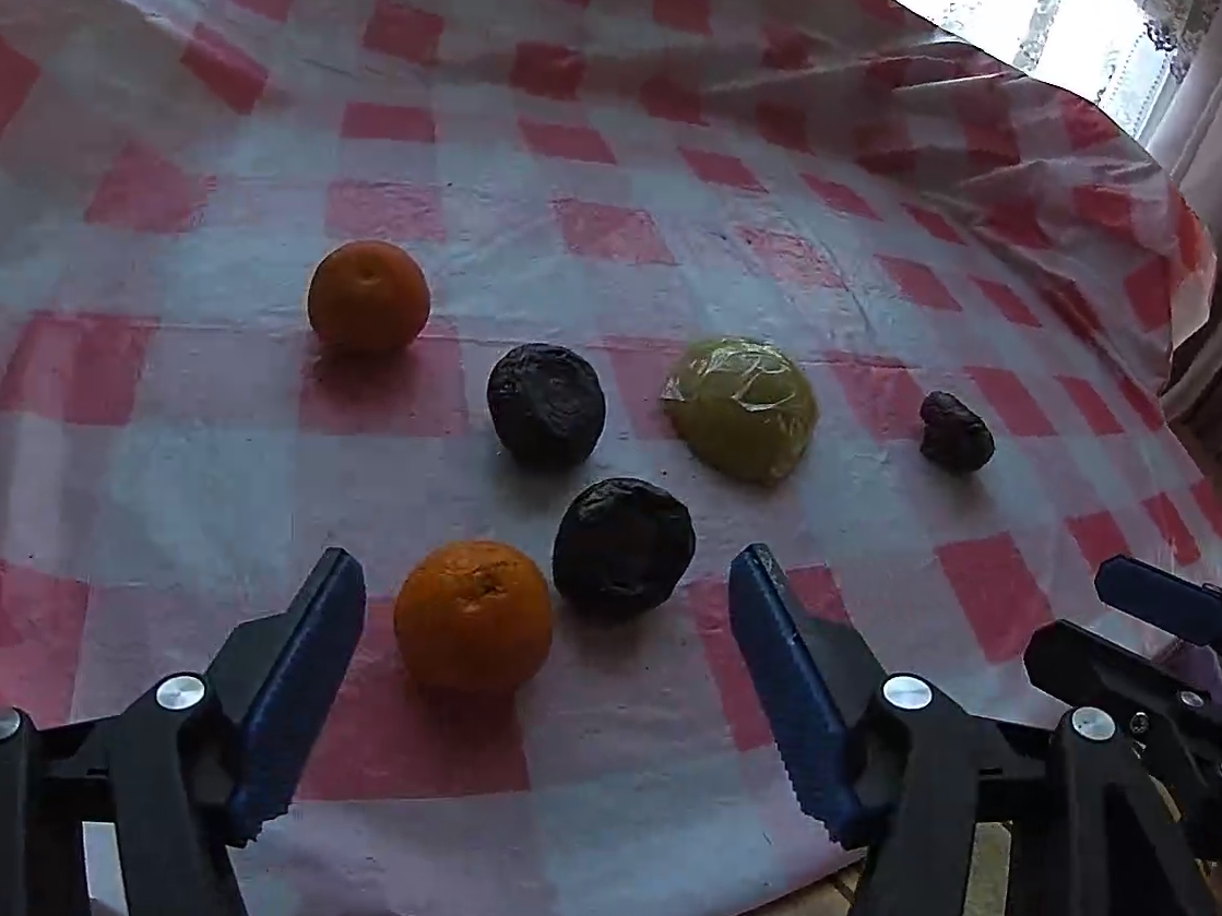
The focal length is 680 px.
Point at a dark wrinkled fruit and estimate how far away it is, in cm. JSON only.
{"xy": [623, 544], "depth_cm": 17.3}
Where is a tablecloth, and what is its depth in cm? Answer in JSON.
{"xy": [113, 214], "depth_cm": 24.7}
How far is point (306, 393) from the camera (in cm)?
21.2
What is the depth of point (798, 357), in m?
0.296
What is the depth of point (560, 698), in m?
0.161
